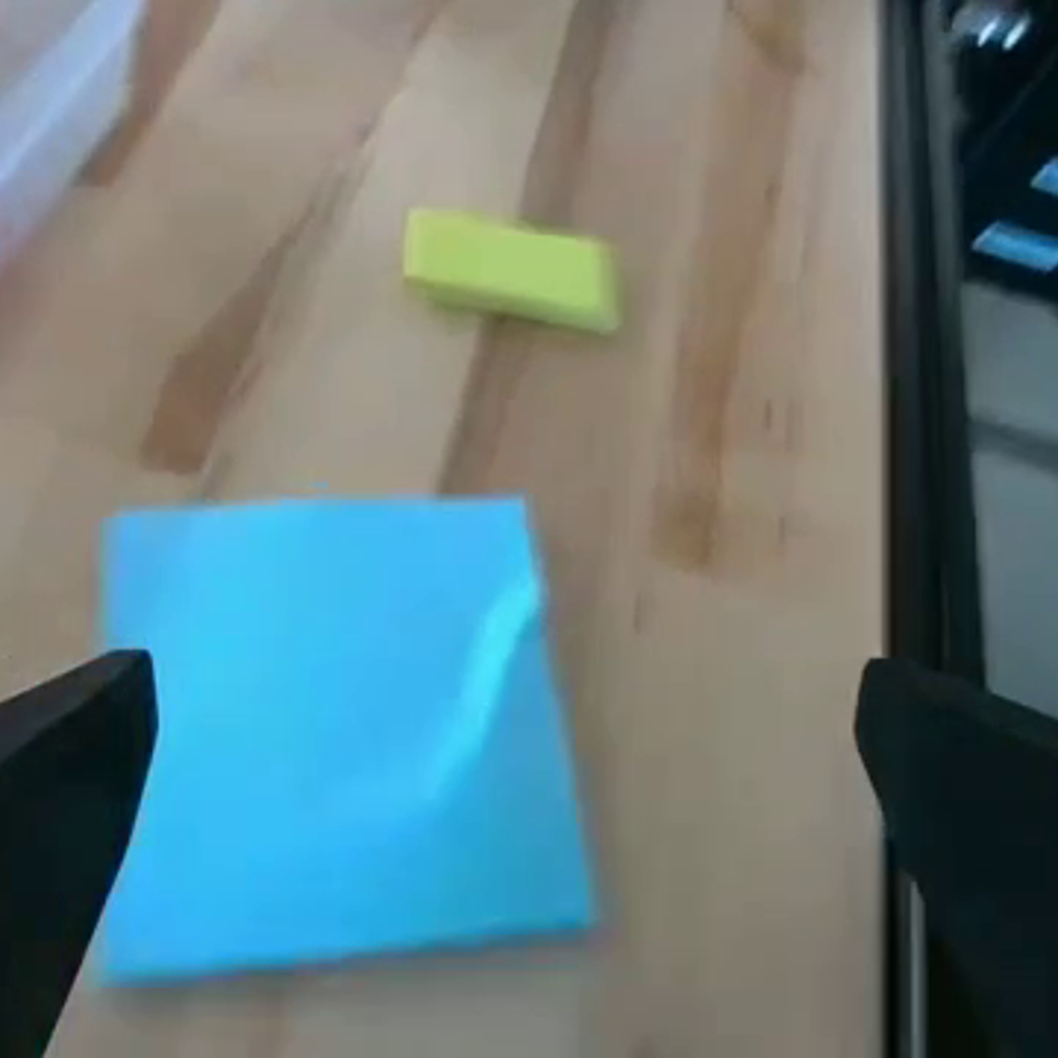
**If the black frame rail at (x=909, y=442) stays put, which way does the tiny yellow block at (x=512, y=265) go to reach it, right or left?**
Right.

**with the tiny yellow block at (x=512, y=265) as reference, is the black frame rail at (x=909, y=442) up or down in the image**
Down.

